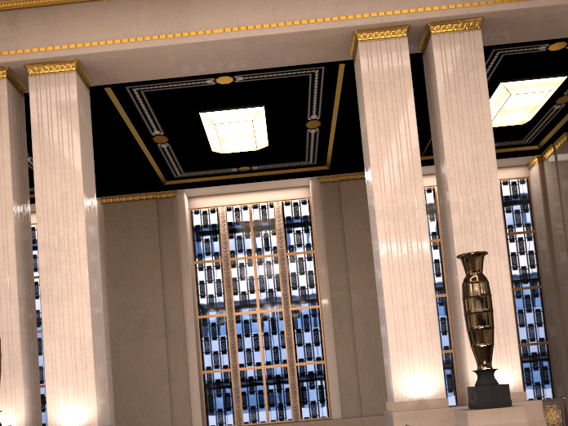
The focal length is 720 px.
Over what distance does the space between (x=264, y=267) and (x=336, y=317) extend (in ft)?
7.32

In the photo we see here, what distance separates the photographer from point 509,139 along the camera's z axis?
16.5 m

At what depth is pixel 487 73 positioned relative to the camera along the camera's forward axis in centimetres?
1303

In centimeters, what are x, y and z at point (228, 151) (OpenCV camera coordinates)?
(-114, -122, 1491)

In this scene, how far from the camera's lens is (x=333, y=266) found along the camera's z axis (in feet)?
55.1

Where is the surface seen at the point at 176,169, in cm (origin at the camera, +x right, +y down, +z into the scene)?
(-239, -95, 1628)

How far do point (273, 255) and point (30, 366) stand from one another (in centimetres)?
827

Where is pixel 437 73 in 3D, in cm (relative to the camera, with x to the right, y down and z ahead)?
(214, -192, 1063)

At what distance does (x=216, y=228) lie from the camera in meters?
17.7

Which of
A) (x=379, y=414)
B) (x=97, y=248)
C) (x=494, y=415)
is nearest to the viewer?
(x=494, y=415)

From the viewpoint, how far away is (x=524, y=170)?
58.7 ft

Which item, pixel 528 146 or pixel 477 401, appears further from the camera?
pixel 528 146

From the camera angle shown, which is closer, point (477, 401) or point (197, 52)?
point (477, 401)

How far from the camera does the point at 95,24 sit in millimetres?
10724

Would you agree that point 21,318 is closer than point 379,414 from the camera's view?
Yes

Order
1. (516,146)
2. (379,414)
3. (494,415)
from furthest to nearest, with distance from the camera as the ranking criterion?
(516,146) > (379,414) > (494,415)

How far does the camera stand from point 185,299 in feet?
54.8

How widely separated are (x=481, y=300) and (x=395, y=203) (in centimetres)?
224

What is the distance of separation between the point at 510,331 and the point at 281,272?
27.2 feet

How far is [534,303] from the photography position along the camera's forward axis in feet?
56.2

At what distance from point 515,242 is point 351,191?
4.15 metres

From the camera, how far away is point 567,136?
15940mm

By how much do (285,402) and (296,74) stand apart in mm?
7955
